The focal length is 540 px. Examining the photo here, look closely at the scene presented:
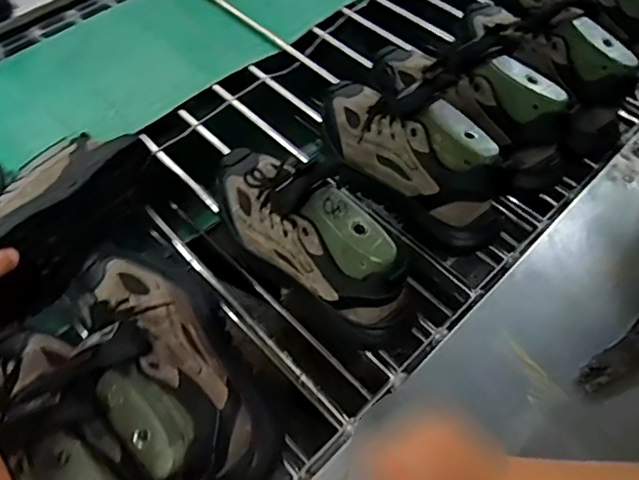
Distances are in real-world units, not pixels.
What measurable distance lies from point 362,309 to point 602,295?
12.21 inches

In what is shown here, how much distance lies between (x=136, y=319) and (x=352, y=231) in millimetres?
219

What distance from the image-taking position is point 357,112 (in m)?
0.702

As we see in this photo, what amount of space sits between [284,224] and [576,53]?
45.5 centimetres

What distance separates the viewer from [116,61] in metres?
0.843

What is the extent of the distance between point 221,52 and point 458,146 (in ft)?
1.521

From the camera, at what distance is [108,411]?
1.442 ft

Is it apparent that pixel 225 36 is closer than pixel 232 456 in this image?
No

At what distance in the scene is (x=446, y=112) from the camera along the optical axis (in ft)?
1.938

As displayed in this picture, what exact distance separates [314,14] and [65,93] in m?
0.449

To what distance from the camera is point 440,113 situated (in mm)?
590

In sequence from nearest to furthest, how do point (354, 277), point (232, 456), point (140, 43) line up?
point (232, 456) → point (354, 277) → point (140, 43)

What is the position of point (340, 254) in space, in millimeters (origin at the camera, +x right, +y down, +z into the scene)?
(20, 14, 525)

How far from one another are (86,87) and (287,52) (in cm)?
32.7

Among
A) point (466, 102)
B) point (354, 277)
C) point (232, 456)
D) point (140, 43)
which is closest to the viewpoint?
point (232, 456)

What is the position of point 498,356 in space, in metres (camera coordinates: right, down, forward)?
(0.182, 0.118, 0.559)

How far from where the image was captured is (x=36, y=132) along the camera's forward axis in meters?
0.767

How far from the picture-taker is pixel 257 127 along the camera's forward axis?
78.2 cm

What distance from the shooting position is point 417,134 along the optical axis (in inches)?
24.12

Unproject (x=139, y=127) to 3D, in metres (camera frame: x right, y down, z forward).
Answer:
(-0.269, -0.167, 0.781)

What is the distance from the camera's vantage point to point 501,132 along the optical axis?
0.661 metres

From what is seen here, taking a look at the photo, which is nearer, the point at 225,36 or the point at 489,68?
the point at 489,68
